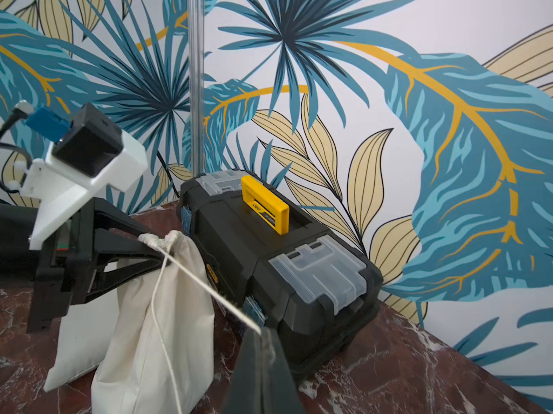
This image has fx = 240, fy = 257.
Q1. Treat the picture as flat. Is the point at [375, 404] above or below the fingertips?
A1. In the picture, the point at [375, 404] is below the fingertips.

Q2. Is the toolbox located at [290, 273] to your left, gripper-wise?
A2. no

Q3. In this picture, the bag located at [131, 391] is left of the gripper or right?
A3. I'd say left.

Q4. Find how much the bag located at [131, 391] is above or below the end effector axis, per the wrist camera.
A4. It's 14.5 centimeters down.

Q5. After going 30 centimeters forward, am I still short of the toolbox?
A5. no

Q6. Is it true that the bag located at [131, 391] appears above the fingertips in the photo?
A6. No.

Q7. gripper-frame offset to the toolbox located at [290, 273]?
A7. It's 3.9 centimeters right, 13.4 centimeters down and 19.0 centimeters forward.

